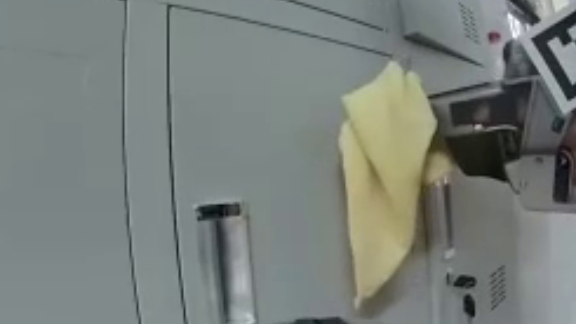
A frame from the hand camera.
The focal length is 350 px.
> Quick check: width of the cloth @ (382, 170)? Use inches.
approx. 3.4 inches
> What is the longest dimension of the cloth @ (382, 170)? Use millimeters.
approx. 171 millimeters
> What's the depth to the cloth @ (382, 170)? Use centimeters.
approx. 27.8 centimeters
